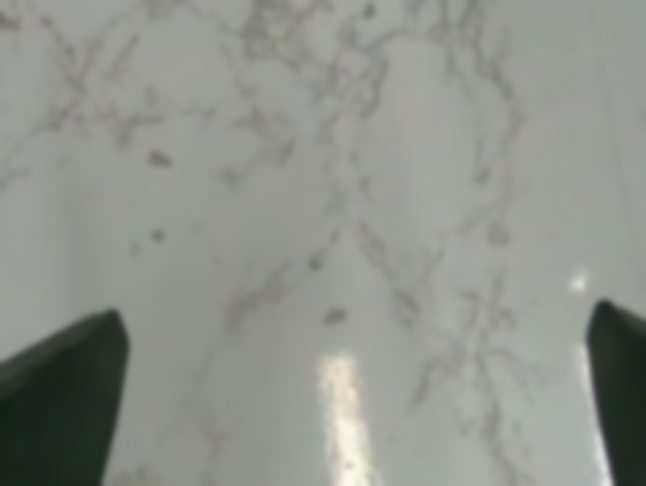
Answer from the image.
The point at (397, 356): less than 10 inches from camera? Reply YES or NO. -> NO
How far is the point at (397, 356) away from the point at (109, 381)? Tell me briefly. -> Best guess: 9.8 inches.
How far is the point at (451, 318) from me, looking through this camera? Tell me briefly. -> Roughly 15.2 inches from the viewpoint.
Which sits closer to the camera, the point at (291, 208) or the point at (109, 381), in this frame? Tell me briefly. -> The point at (109, 381) is nearer.
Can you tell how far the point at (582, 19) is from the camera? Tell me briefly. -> About 17.0 inches from the camera.
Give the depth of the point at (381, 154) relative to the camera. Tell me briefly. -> Approximately 15.3 inches.
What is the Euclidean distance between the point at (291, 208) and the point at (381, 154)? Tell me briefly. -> Around 2.0 inches.
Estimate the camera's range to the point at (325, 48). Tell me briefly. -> Close to 15.3 inches.
